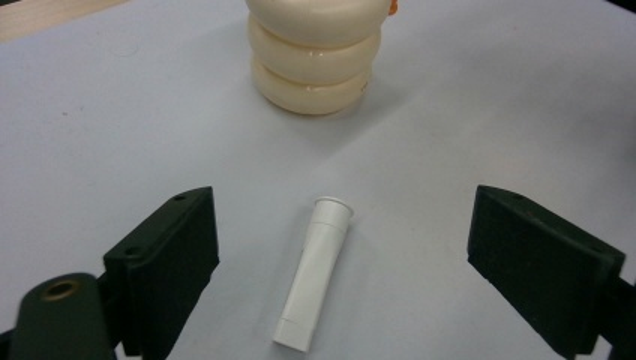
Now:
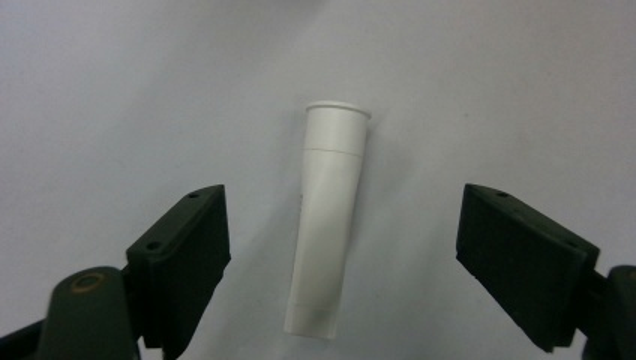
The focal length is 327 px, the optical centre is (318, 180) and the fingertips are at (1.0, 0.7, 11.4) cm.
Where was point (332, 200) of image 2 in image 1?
[323, 254]
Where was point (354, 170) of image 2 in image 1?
[339, 241]
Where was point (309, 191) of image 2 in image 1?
[309, 247]
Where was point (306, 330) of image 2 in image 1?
[289, 342]
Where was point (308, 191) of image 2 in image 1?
[308, 247]
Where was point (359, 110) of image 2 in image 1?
[347, 206]
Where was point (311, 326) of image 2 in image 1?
[293, 339]
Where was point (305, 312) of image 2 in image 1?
[292, 328]
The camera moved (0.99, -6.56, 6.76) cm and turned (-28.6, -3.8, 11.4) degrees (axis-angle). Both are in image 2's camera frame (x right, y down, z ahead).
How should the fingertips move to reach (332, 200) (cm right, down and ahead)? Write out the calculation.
Match in image 1: (323, 254)
Lens distortion: small
Corrected for the turn = (323, 254) rotated by (28.6, 3.8, -11.4) degrees = (343, 83)
Parallax in y = 83 − 200 = -117 px
Pixels from centre = 83 − 180 = -97 px
Depth = (focal length × move down − pixels from centre × move ahead) ÷ parallax = (327 × (-6.56) − (-97) × 6.76) ÷ (-117) = (-2145.12 − (-655.72)) ÷ (-117) = -1489.4 ÷ (-117) = 12.7 cm
Right of the camera = (x − centre x) × depth ÷ focal length = (332 − 318) × 12.7 ÷ 327 = 0.5 cm
Down from the camera = (y − centre y) × depth ÷ focal length = (200 − 180) × 12.7 ÷ 327 = 0.8 cm
From the fingertips = (right, down, depth) − fingertips = (0.5, 0.8, 12.7) − (1.0, 0.7, 11.4) = (-0.5, 0.1, 1.3) cm
Is that point where the fingertips would close? maybe
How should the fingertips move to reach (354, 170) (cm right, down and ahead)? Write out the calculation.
Match in image 1: (339, 241)
Lens distortion: small
Corrected for the turn = (339, 241) rotated by (28.6, 3.8, -11.4) degrees = (358, 66)
Parallax in y = 66 − 170 = -104 px
Pixels from centre = 66 − 180 = -114 px
Depth = (focal length × move down − pixels from centre × move ahead) ÷ parallax = (327 × (-6.56) − (-114) × 6.76) ÷ (-104) = (-2145.12 − (-770.64)) ÷ (-104) = -1374.48 ÷ (-104) = 13.2 cm
Right of the camera = (x − centre x) × depth ÷ focal length = (354 − 318) × 13.2 ÷ 327 = 1.5 cm
Down from the camera = (y − centre y) × depth ÷ focal length = (170 − 180) × 13.2 ÷ 327 = -0.4 cm
From the fingertips = (right, down, depth) − fingertips = (1.5, -0.4, 13.2) − (1.0, 0.7, 11.4) = (0.5, -1.1, 1.8) cm
Is that point where the fingertips would close? no
